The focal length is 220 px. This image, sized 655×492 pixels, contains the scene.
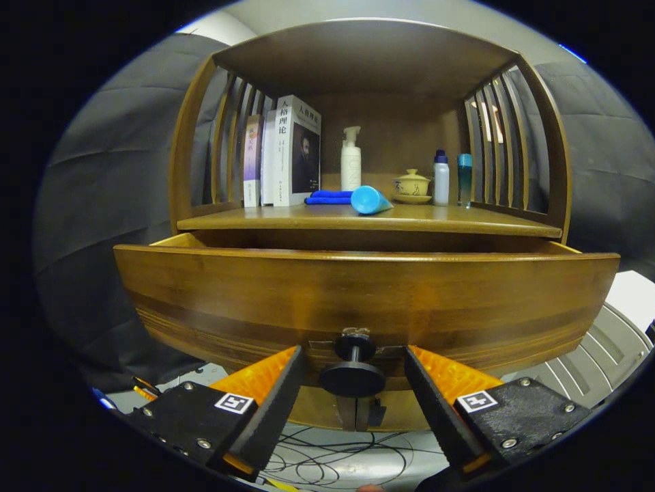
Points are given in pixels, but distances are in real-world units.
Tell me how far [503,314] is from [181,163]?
1.380 feet

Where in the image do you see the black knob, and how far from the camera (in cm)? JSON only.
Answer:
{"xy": [353, 372], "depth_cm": 9.9}

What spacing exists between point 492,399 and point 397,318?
0.082 meters

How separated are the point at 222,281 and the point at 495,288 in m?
0.179

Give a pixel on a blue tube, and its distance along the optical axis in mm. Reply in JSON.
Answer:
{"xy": [370, 200], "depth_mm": 230}

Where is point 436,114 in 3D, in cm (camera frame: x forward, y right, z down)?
(45.3, 27.9, -41.8)

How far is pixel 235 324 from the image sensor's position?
0.150 meters

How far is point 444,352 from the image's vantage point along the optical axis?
126 millimetres

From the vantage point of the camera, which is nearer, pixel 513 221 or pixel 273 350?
pixel 273 350

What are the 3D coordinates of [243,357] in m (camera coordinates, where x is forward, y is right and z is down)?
(0.160, -0.075, 0.107)

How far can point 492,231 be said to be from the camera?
196 mm

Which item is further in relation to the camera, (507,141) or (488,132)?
(488,132)

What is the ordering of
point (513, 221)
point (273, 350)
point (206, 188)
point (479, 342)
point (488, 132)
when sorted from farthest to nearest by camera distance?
point (206, 188) → point (488, 132) → point (513, 221) → point (273, 350) → point (479, 342)

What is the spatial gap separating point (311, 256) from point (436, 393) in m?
0.104

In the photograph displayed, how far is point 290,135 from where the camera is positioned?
37.7 centimetres

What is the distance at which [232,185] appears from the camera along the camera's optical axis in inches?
16.29

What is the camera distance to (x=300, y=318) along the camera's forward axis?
0.137 m

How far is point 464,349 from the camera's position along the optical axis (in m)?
0.122

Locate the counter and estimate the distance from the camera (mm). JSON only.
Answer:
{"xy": [293, 220], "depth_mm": 240}

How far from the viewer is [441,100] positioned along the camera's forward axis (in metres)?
0.434

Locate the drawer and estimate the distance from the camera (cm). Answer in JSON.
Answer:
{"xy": [365, 301], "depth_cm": 12.5}
